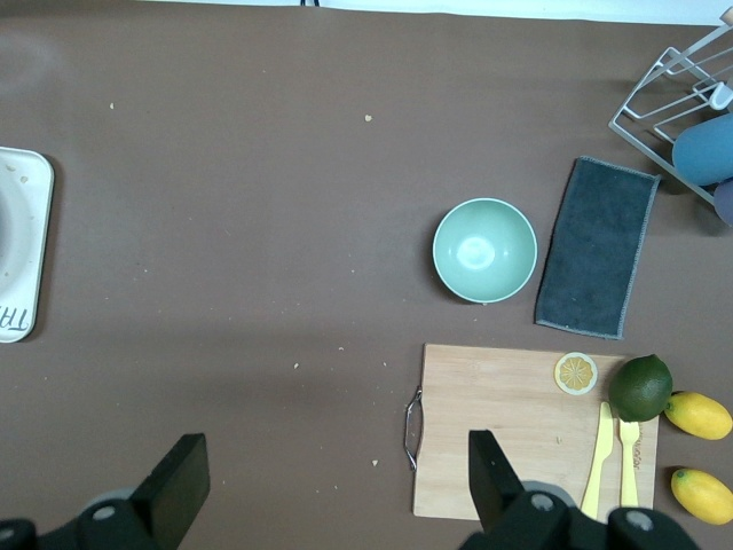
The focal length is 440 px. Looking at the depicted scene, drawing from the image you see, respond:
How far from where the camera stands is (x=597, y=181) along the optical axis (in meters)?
0.607

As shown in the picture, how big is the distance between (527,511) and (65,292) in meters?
0.686

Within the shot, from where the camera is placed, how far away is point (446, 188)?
613mm

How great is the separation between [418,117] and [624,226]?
323 millimetres

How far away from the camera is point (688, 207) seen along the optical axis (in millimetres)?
614

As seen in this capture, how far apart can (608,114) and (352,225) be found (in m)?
0.391

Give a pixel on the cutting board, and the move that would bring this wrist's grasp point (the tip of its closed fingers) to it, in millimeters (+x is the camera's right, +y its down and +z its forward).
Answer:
[515,430], offset (211, 150, 439)

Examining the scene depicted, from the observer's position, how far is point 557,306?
2.001 feet

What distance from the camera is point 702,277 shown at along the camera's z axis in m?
0.614

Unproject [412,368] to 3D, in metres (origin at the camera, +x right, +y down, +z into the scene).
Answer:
(0.060, 0.126, 0.612)

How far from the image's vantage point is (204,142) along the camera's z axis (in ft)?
2.007

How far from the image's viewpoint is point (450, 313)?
0.613 metres

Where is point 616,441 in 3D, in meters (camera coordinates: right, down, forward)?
(0.340, 0.226, 0.602)

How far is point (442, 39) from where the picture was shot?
2.010ft

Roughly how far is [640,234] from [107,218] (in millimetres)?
741
